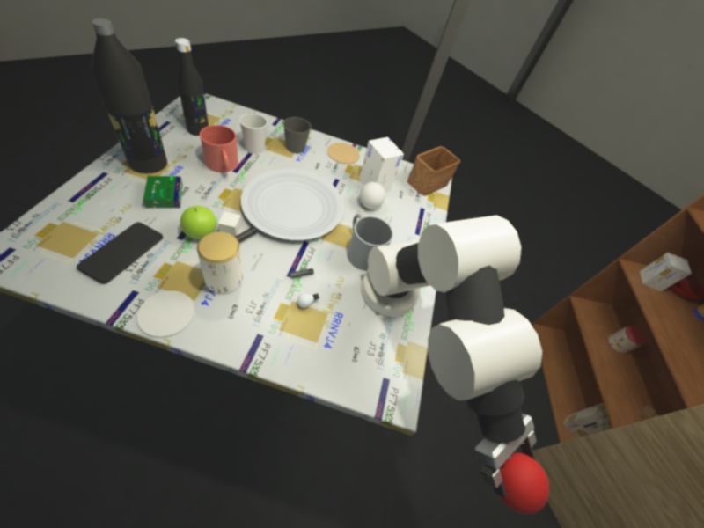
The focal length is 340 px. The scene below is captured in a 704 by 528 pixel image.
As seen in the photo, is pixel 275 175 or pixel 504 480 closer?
pixel 504 480

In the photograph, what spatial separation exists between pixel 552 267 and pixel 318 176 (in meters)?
1.80

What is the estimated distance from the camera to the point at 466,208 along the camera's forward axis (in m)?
2.30

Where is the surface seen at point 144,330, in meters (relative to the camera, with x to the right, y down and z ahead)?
(-0.372, 0.119, 0.615)

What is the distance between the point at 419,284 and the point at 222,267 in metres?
0.37

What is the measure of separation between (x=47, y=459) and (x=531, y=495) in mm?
1432

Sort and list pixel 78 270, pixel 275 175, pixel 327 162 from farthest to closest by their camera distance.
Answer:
pixel 327 162
pixel 275 175
pixel 78 270

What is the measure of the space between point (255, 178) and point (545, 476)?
2.719 feet

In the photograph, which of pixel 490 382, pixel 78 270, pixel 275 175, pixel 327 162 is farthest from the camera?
pixel 327 162

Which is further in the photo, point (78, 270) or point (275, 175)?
point (275, 175)

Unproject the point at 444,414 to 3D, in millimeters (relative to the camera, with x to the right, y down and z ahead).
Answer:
(392, 637, 1449)

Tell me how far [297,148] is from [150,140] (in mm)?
368

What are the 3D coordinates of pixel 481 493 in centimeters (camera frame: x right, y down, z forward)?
(49.1, 86.8, 130.0)

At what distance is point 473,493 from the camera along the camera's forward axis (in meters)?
1.29

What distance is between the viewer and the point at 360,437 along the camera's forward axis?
1.33 m

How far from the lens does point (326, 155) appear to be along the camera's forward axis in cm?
102.8

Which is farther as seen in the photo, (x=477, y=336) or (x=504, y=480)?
(x=504, y=480)

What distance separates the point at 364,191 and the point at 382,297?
305 mm

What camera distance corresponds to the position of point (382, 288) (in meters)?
0.67

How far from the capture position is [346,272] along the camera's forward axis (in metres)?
0.78

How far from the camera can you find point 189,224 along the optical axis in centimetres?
71.0

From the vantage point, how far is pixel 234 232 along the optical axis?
76.8 cm

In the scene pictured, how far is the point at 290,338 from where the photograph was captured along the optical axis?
2.178 ft
